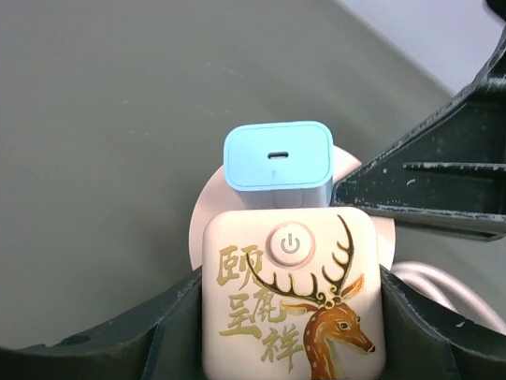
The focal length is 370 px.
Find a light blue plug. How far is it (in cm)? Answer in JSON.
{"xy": [278, 164], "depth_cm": 13.7}
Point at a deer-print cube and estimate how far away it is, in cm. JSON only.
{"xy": [292, 311], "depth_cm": 10.6}
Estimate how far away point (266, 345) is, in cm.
10.3
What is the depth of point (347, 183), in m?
0.174
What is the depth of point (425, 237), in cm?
28.3
